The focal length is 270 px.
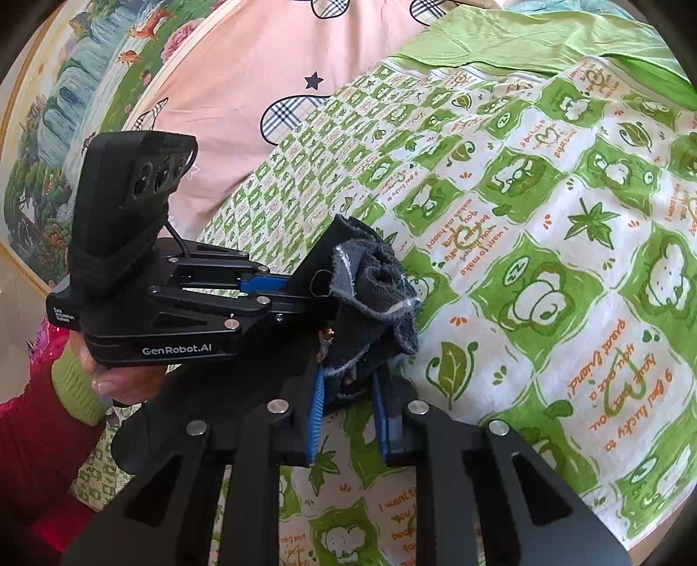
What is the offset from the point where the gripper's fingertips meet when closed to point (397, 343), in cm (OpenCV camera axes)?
(1.8, -1.5, -3.3)

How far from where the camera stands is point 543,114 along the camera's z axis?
104mm

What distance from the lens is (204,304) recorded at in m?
0.110

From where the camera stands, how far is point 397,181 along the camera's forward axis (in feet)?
0.636

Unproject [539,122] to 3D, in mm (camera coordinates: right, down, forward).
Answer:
(116, -98, 106)

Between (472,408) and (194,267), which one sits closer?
(472,408)

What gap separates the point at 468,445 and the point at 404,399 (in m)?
0.028

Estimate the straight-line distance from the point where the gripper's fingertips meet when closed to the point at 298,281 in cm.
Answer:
5.1

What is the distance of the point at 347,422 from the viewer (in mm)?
111

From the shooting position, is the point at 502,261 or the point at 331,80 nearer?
the point at 502,261

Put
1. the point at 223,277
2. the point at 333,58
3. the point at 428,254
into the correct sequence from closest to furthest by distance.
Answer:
the point at 428,254 < the point at 223,277 < the point at 333,58

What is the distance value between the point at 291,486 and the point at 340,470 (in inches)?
1.55

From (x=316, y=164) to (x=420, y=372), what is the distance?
1.273 feet

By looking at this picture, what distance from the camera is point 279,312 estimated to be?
0.428ft

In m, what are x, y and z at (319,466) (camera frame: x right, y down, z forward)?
(-0.013, 0.087, 0.107)

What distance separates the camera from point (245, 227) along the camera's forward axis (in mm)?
491

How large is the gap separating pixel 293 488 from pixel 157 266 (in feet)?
0.471

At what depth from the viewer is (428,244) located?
0.135 metres

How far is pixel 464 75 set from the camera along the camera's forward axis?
0.223 m

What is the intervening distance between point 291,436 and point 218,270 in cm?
12.1

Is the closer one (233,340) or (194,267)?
(233,340)

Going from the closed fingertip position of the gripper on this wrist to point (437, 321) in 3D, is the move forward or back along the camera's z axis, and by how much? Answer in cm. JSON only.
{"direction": "back", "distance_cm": 2.0}

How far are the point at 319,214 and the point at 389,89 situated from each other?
0.293 metres

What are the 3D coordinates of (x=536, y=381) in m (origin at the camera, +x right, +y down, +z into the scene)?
(0.061, 0.031, 0.066)

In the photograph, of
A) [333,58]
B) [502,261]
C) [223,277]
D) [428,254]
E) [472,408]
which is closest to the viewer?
[472,408]

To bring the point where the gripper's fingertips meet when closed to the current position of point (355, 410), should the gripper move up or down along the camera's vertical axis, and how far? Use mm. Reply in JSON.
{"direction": "down", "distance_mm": 20}

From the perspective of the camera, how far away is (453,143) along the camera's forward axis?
0.545 feet
